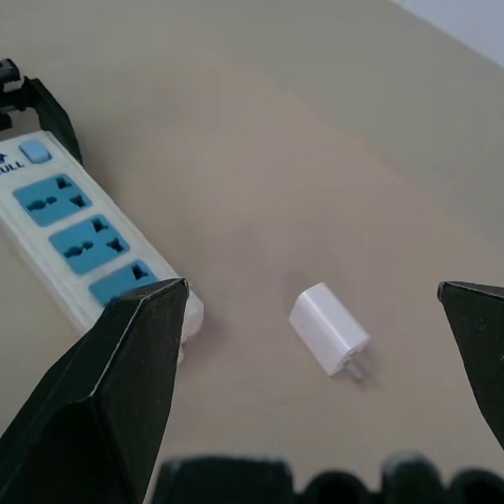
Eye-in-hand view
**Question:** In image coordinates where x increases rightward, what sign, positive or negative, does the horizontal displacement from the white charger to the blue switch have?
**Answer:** negative

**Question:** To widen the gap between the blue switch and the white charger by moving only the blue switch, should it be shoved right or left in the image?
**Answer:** left

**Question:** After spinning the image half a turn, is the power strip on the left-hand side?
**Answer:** no

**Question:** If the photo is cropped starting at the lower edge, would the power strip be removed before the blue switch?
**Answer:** yes

